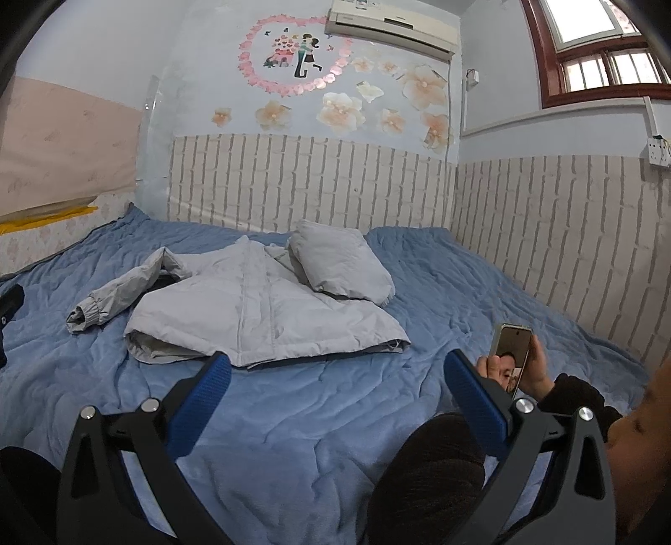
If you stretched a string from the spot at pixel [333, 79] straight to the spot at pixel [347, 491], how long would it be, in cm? 183.2 centimetres
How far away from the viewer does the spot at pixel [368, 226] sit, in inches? 63.9 inches
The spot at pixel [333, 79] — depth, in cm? 129.8 centimetres
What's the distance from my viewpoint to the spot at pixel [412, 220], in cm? 163.1 centimetres
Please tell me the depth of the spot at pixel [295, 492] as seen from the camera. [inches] 7.7 inches
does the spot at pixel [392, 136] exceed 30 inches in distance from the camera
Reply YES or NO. YES
